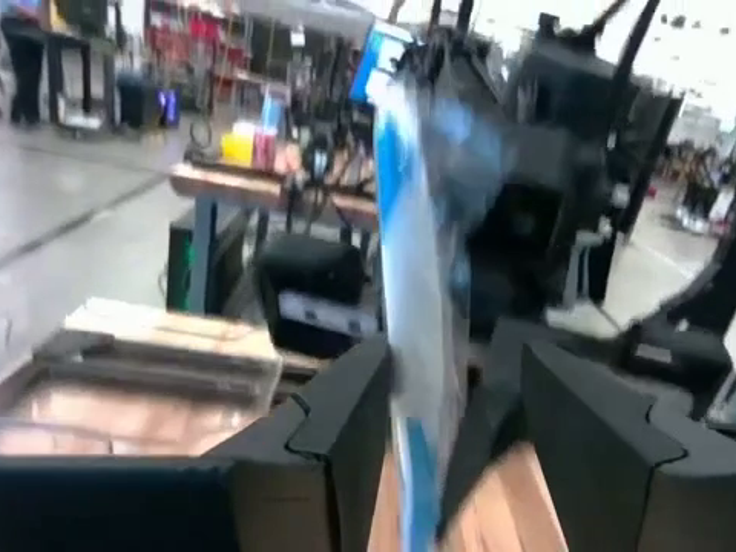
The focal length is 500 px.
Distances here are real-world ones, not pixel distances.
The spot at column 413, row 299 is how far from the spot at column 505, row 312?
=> 9.4cm
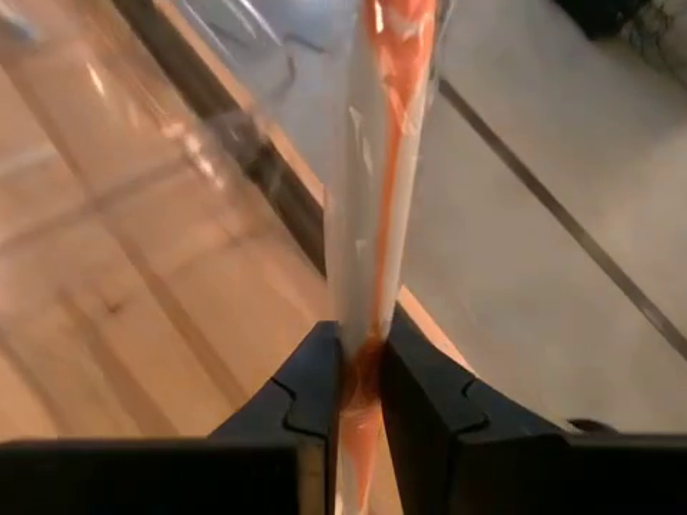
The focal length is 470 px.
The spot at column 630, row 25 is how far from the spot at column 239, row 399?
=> 311.5cm
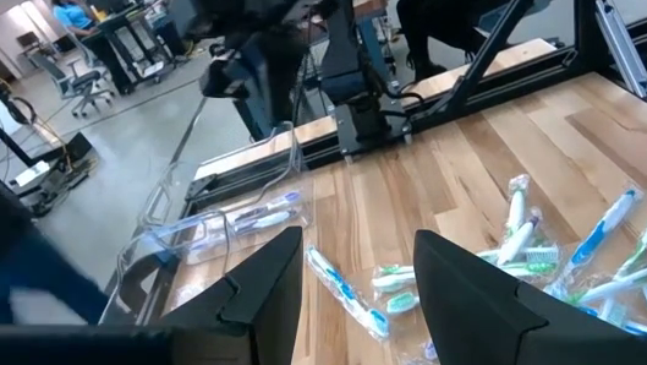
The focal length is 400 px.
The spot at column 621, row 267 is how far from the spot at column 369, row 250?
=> 26.6cm
